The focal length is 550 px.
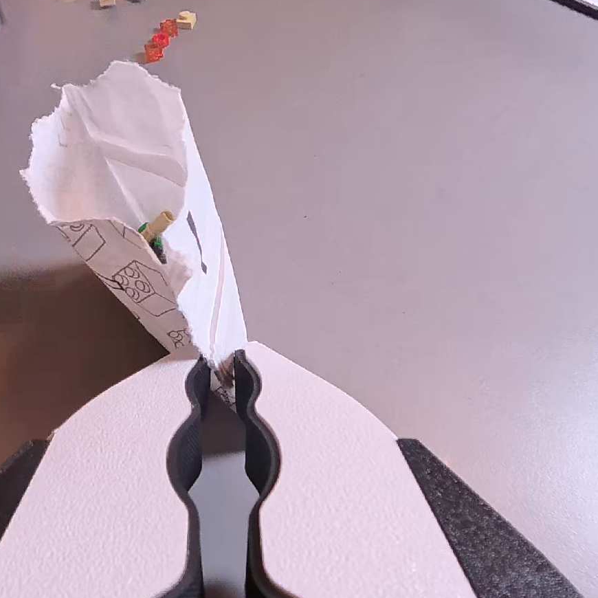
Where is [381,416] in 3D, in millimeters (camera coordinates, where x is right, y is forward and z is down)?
(25, 176, 38)

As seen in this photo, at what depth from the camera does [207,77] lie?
27.3cm

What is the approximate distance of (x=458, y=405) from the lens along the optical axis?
7.08 inches

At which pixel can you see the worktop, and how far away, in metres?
(566,297), 0.208 metres

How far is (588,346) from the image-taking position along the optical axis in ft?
0.64

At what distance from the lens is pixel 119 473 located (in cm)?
8.2

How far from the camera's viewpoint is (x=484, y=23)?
302 mm

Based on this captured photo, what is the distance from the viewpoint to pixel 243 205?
22.7 centimetres

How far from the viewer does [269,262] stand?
211mm

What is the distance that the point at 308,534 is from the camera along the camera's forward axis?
0.244 feet
